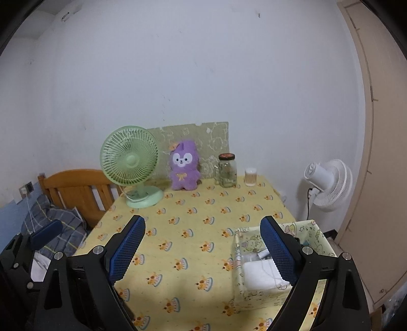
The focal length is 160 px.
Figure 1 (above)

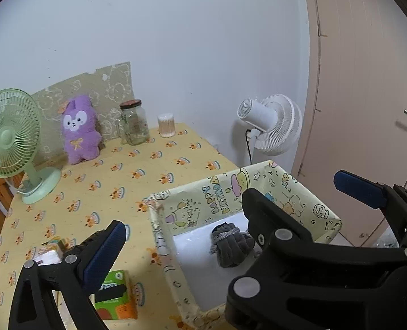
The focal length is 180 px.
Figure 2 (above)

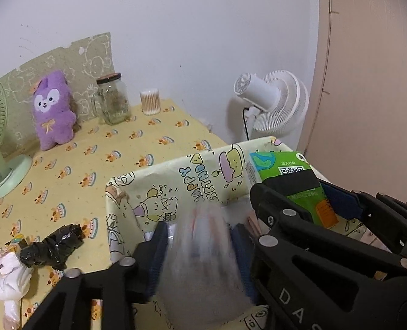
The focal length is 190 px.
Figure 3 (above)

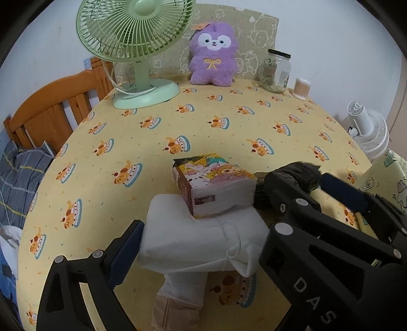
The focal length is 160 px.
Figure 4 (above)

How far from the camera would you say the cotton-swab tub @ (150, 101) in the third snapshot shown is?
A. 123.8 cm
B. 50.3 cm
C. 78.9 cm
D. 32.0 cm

B. 50.3 cm

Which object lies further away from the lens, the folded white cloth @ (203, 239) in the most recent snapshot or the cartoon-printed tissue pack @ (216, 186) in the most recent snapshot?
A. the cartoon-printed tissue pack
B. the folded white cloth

A. the cartoon-printed tissue pack

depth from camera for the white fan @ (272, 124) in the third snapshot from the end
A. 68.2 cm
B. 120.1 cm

A. 68.2 cm

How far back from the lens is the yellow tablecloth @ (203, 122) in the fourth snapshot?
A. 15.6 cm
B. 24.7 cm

B. 24.7 cm

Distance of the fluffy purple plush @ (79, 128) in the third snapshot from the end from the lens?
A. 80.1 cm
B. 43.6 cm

B. 43.6 cm

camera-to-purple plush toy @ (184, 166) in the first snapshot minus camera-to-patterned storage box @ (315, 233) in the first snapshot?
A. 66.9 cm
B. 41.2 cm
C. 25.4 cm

B. 41.2 cm

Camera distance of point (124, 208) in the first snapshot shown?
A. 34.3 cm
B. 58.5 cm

B. 58.5 cm

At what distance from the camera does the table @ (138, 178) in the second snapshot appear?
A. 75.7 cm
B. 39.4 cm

B. 39.4 cm

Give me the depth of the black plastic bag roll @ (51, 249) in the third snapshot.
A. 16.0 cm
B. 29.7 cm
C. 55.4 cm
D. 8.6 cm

A. 16.0 cm

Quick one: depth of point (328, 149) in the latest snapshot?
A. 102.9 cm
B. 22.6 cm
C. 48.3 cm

B. 22.6 cm

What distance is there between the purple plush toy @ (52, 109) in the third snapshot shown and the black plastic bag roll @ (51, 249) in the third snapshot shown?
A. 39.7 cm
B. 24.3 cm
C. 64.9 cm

A. 39.7 cm

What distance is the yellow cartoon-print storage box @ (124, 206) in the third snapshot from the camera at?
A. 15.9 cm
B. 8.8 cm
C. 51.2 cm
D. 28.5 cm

A. 15.9 cm

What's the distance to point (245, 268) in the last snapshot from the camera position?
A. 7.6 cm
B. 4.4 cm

A. 7.6 cm

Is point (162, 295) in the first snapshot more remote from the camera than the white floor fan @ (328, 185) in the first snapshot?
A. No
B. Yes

A. No

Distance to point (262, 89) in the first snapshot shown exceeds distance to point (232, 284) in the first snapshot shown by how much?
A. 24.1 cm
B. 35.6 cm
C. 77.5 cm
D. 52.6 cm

B. 35.6 cm

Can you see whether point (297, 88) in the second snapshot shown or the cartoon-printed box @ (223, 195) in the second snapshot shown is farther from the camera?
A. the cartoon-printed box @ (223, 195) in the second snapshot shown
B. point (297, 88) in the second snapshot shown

B. point (297, 88) in the second snapshot shown

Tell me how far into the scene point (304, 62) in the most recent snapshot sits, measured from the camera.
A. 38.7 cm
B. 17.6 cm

A. 38.7 cm

